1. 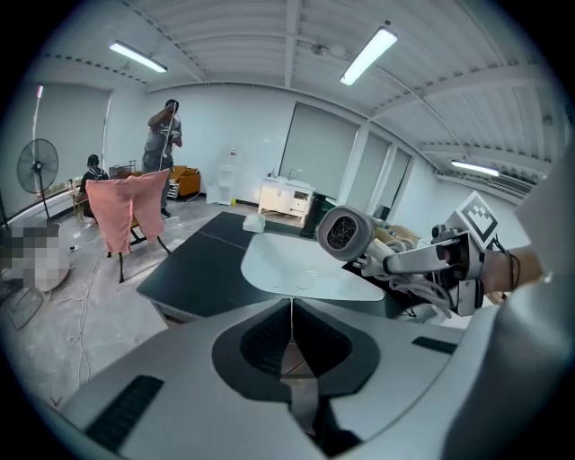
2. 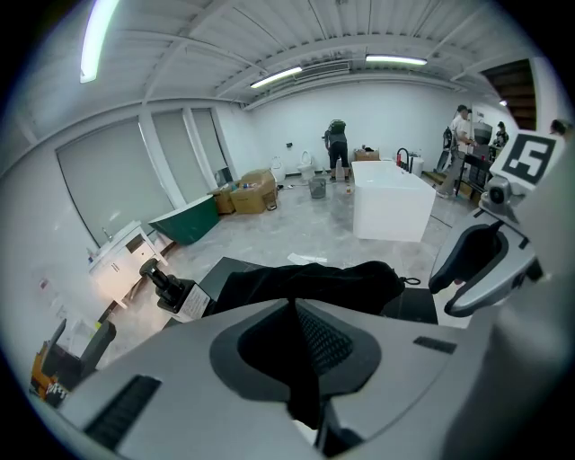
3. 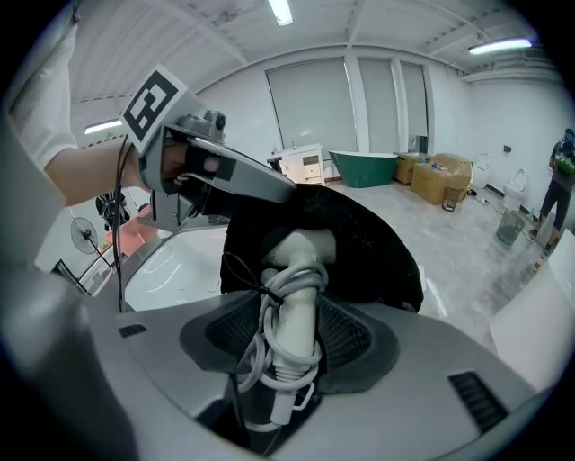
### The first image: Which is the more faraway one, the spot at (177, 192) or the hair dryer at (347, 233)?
The spot at (177, 192)

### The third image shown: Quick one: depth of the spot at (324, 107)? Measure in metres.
2.15 m

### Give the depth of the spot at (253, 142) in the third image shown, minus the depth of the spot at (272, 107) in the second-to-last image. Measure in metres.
-0.55 m

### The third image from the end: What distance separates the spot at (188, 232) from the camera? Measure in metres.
1.59 m

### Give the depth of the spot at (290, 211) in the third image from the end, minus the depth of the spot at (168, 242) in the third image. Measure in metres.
2.38 m

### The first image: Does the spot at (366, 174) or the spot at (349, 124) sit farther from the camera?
The spot at (366, 174)

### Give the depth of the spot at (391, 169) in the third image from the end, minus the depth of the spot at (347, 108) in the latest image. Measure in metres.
0.96 m

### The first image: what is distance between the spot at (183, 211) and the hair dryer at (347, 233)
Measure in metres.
2.71 m

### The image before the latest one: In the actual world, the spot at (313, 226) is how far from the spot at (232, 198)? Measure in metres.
1.65 m

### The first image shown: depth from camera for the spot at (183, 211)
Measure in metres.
2.01 m

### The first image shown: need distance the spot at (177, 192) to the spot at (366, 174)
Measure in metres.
4.36 m

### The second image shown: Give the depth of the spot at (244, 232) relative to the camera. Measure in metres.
1.99 m

